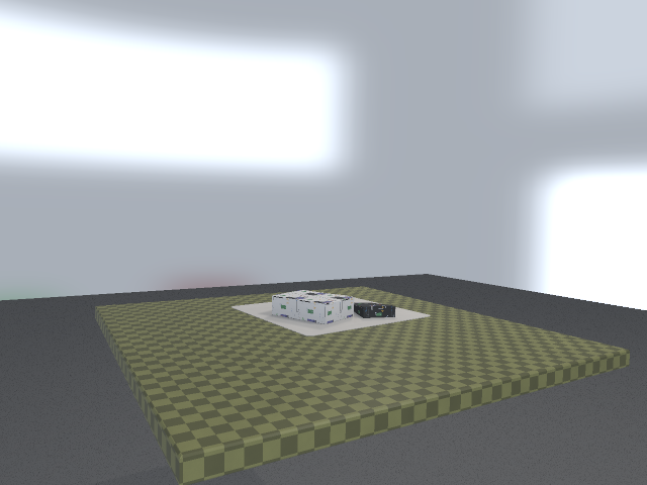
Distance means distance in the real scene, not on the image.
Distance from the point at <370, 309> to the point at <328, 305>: 10.9 cm
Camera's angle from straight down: 87°
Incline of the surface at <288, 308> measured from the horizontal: 90°
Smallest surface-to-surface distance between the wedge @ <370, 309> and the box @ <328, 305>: 1.4 cm
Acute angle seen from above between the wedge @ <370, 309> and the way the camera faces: 14°
